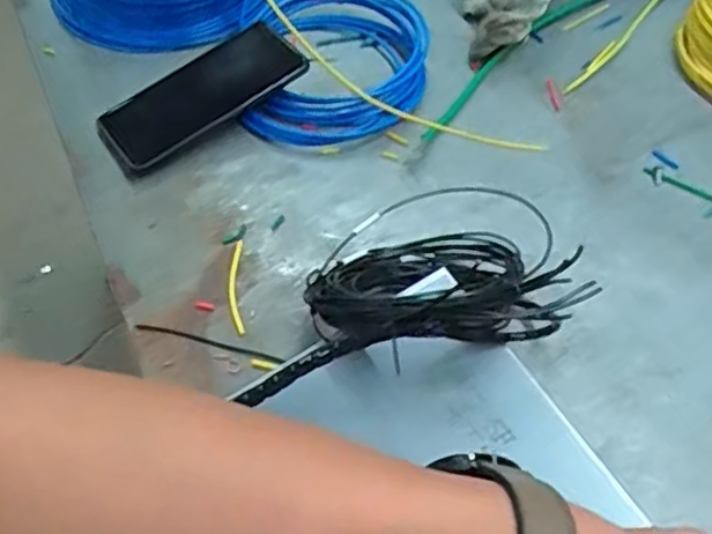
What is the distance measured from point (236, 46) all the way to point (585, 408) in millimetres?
385

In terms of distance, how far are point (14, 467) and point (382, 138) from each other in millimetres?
446

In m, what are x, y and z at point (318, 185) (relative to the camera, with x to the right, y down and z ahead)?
(-0.029, -0.062, 0.567)

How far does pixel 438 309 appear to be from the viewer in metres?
0.40

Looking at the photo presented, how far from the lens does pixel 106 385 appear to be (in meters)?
0.21

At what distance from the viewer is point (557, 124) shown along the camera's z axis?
0.62 m

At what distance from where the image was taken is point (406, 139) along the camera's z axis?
1.954ft

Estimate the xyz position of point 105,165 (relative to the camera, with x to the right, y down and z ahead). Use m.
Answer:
(-0.193, -0.078, 0.561)

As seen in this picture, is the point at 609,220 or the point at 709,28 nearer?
the point at 609,220

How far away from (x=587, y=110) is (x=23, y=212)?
1.05 meters

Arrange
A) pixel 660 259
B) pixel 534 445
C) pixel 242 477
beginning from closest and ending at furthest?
1. pixel 242 477
2. pixel 534 445
3. pixel 660 259

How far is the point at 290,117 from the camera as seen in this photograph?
58.8 cm

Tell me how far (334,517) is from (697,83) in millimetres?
565

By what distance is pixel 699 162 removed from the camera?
0.60 meters

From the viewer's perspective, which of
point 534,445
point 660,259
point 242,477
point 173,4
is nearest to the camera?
point 242,477

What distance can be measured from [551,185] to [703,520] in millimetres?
248

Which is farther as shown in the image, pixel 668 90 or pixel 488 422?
pixel 668 90

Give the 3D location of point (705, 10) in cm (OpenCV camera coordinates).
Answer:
(29.8, -22.0, 68.1)

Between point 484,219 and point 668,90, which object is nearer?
point 484,219

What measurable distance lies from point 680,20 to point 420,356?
461 millimetres

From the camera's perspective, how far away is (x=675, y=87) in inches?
25.83

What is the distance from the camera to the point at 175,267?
1.668 feet

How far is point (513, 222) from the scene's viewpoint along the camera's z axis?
0.55 metres
